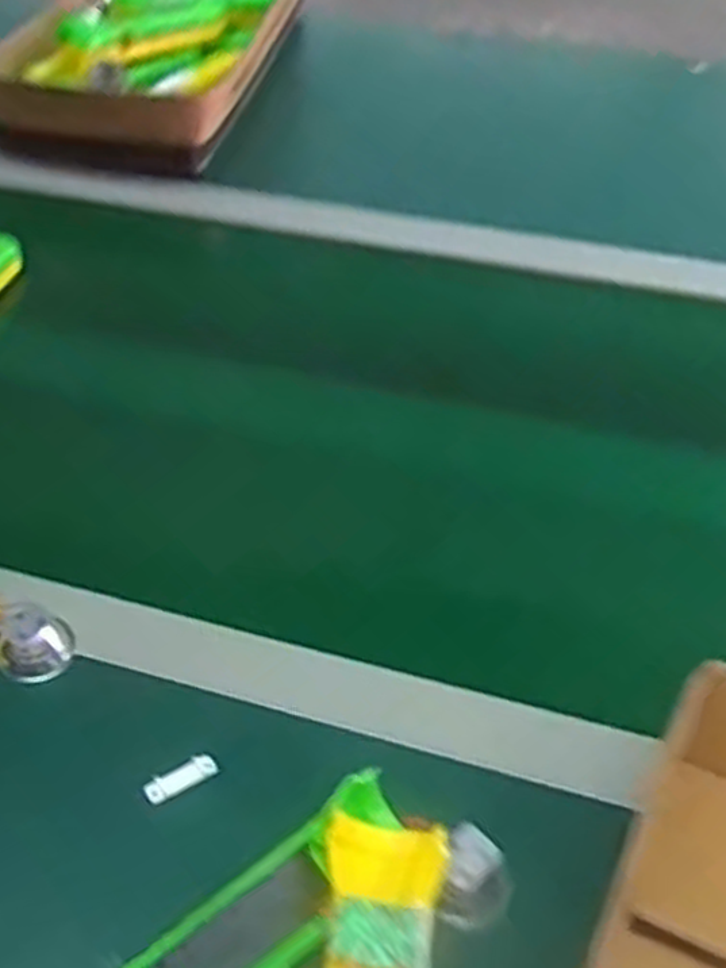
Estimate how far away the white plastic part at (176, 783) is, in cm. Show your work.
Opposite edges: (144, 797), (215, 760)
Real size: about 4.0 cm
Apparent size = sqrt((215 - 144)^2 + (797 - 760)^2) = 80 px
Focal length: about 1020 px
Depth = focal length * real size / apparent size = 1020 * 4.0 / 80 = 51.0 cm
